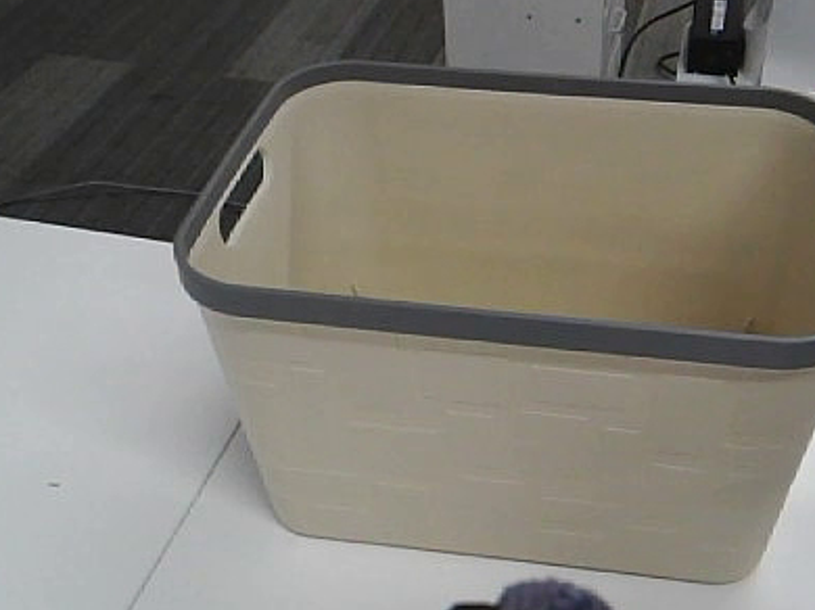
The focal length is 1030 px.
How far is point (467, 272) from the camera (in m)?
0.763
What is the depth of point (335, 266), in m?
0.747
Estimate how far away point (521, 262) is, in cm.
74.9
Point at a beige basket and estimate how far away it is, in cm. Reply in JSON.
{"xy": [529, 326], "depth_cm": 50.5}
